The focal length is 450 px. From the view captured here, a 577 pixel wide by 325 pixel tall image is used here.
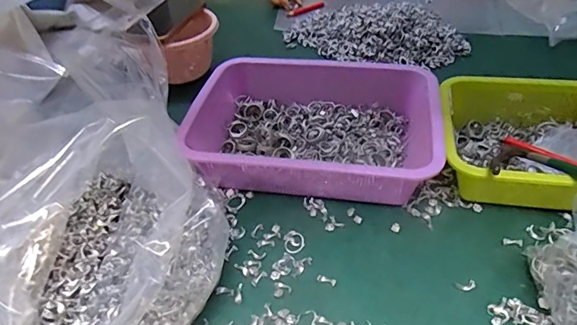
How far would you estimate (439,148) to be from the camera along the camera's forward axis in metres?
0.47

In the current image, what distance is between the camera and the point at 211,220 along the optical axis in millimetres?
458

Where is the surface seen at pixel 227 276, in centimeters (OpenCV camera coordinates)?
(-6.3, 11.7, 45.9)

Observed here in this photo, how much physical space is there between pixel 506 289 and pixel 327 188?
0.21 meters

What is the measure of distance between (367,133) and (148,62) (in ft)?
0.95

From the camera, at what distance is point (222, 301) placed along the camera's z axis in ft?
1.45

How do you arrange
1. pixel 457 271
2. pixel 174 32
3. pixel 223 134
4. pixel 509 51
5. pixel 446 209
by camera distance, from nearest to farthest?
pixel 457 271, pixel 446 209, pixel 223 134, pixel 174 32, pixel 509 51

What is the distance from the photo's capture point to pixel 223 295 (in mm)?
445

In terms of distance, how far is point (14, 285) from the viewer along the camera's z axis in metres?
0.39

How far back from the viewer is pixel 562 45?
2.469ft

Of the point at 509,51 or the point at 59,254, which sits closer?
the point at 59,254

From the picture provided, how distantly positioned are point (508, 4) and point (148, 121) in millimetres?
789

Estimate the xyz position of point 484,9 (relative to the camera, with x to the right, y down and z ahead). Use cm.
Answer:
(40.1, -31.4, 91.5)

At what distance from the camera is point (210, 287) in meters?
0.42

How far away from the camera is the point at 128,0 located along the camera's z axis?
0.77 meters

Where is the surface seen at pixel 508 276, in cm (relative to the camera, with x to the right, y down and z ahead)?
(21.9, 11.3, 44.5)

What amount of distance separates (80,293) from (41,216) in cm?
9.9

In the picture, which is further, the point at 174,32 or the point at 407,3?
the point at 407,3

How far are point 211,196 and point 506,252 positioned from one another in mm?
313

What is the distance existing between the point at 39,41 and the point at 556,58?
80.3 centimetres

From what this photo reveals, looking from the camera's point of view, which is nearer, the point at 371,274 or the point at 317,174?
the point at 371,274

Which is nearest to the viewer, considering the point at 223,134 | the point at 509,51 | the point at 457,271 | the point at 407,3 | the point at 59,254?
the point at 59,254

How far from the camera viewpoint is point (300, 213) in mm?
522
